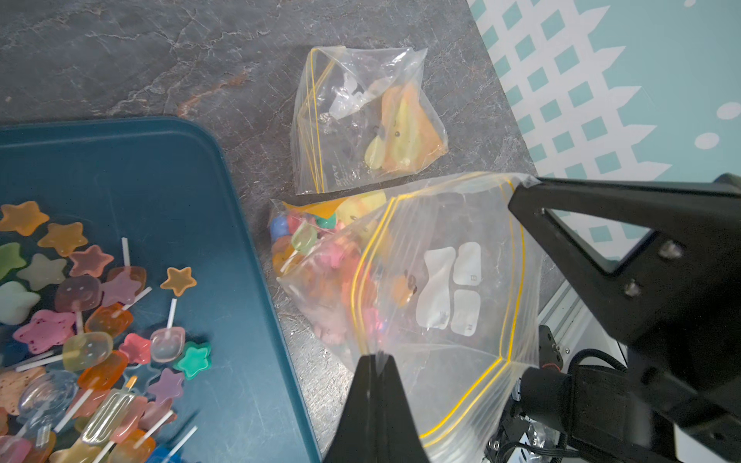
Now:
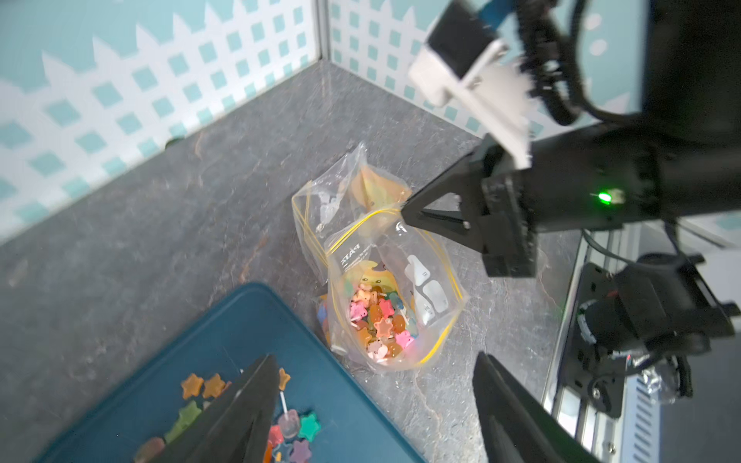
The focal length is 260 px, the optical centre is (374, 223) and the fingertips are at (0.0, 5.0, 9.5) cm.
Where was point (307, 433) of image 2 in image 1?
[189, 368]
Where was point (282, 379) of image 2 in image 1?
[182, 281]
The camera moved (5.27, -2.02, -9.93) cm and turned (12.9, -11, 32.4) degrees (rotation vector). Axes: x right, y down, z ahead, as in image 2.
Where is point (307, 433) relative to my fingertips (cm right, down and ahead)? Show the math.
In image 1: (189, 368)
Lens distortion: small, but non-square pixels can throw off triangulation
Estimated depth ~ 27.2 cm
Right of the camera ~ -7.0 cm
Down from the camera ~ 20.6 cm
From the fingertips = (right, down, depth) - fingertips = (-7.0, 20.6, 27.2) - (0.0, 5.0, 9.5) = (-7.0, 15.6, 17.7) cm
Between the fingers? no
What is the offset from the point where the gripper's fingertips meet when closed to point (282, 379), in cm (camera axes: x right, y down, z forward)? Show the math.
In image 1: (182, 281)
Lens distortion: small, but non-square pixels can throw off triangulation
Estimated depth ~ 29.9 cm
Right of the camera ~ -10.6 cm
Down from the camera ~ 16.8 cm
From the fingertips = (right, down, depth) - fingertips = (-10.6, 16.8, 29.9) - (0.0, 5.0, 9.5) = (-10.6, 11.8, 20.4) cm
Between the fingers? no
